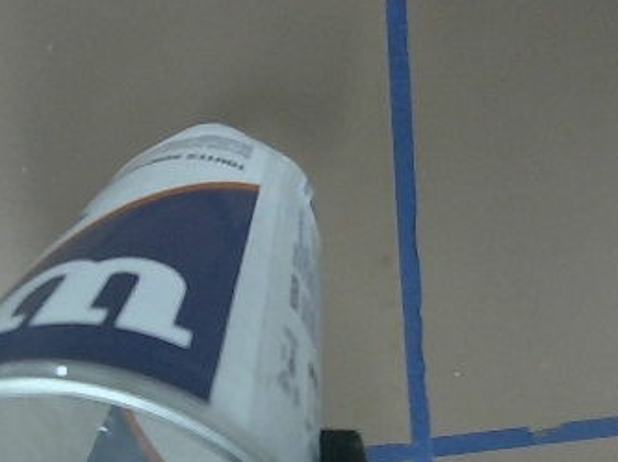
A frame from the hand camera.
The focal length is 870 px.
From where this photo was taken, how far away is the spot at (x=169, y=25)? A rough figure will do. 383mm
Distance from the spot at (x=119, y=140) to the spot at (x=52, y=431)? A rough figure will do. 198mm
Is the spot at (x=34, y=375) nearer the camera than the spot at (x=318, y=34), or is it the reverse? the spot at (x=34, y=375)
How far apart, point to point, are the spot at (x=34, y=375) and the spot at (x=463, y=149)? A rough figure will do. 314mm
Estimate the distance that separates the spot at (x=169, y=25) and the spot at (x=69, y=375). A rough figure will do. 280mm
